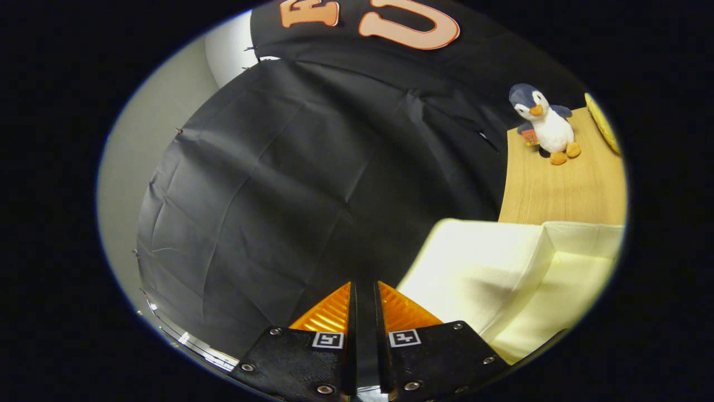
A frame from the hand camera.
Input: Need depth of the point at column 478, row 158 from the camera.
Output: Roughly 67.8cm.
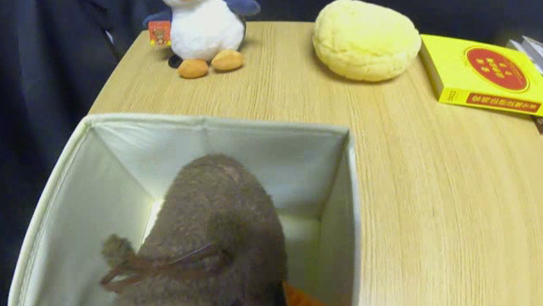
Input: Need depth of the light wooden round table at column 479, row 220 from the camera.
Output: Roughly 30.3cm.
